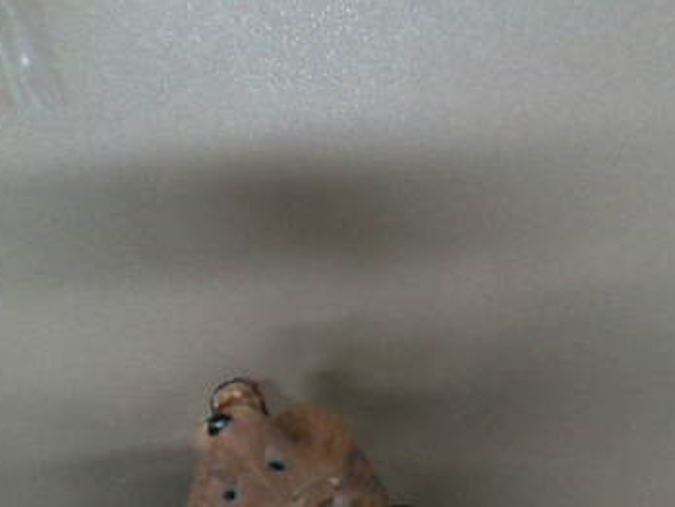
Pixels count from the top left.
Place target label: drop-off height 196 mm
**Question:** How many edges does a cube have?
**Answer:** 12 edges

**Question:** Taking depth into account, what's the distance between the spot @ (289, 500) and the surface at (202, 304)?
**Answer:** around 7.7 centimeters

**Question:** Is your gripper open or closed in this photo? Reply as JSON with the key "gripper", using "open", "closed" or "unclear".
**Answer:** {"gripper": "unclear"}

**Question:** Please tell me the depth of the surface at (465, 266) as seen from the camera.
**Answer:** around 19.1 centimeters

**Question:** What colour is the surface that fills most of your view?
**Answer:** The surface is greyish beige.

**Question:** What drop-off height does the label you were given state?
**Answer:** 196 mm

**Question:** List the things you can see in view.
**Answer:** A brown object with dark spots, a plain surface, a shiny clear patch

